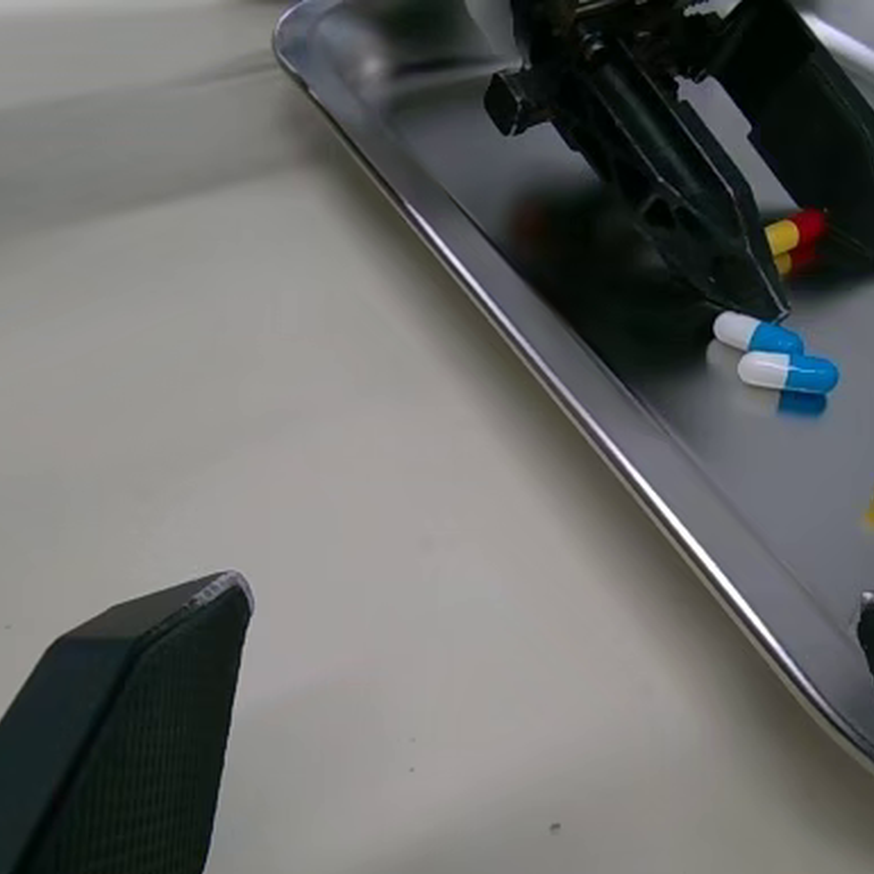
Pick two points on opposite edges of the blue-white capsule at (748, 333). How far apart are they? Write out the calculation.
Real size: about 2.0 cm
Endpoints: (717, 323), (801, 351)
Size in the image = sqrt((801 - 717)^2 + (351 - 323)^2) = 89 px
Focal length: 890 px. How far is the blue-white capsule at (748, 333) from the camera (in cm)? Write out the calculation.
Depth = focal length * real size / size in the image = 890 * 2.0 / 89 = 20.0 cm
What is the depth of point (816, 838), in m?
0.133
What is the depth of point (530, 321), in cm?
17.9
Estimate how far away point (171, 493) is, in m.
0.175
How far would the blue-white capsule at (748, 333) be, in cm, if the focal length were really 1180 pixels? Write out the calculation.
Depth = focal length * real size / size in the image = 1180 * 2.0 / 89 = 26.5 cm
